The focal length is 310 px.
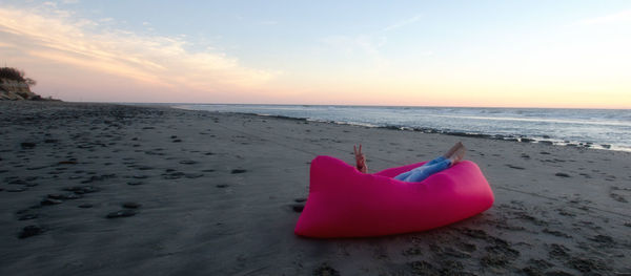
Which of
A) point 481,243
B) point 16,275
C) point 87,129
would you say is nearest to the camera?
point 16,275

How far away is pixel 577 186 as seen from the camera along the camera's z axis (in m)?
4.21

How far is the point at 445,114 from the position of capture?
1346 inches

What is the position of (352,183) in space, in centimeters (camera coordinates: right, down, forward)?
(28, 34, 229)

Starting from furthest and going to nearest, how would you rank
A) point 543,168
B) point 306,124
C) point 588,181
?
point 306,124 > point 543,168 > point 588,181

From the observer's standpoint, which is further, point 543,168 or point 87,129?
point 87,129

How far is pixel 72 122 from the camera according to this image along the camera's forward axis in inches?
385

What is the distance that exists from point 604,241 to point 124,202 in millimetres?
4041

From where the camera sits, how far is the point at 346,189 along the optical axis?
2.28m

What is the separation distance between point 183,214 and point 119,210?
0.56 metres

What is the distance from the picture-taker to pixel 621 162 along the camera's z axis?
649 cm

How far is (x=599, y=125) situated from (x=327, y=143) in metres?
20.1

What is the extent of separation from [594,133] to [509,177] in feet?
42.9

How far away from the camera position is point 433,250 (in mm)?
2201

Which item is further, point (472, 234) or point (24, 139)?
point (24, 139)

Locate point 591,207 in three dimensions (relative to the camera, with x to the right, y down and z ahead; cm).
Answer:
(289, 73, 324)

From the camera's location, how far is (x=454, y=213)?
257 centimetres

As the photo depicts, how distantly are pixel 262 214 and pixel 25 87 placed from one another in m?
40.8

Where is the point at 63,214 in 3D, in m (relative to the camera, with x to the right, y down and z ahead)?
(-2.04, 0.62, 2.51)

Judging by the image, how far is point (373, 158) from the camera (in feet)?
19.9

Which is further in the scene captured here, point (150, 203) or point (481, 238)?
point (150, 203)

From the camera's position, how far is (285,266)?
1.92 metres

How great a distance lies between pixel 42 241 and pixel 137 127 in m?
7.81
